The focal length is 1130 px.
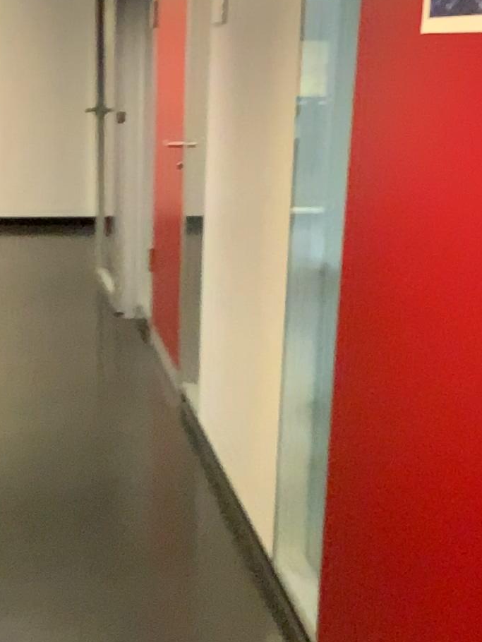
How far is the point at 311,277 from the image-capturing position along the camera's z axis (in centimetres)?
291

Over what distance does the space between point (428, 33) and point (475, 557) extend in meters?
0.87

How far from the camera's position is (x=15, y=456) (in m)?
4.02

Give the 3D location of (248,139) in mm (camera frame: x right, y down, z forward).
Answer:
(19, -573, 3663)

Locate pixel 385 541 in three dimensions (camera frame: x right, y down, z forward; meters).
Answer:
(0.28, 0.43, 2.22)

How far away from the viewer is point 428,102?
78.0 inches

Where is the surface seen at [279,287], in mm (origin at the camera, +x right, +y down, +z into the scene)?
(110, -93, 3283)

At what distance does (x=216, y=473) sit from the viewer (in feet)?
12.9

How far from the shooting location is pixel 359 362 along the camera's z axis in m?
2.42

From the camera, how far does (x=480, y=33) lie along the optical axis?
1742 millimetres

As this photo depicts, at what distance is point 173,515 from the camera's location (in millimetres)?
3568

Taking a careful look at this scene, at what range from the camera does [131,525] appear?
3491 millimetres

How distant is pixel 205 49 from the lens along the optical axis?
403 centimetres
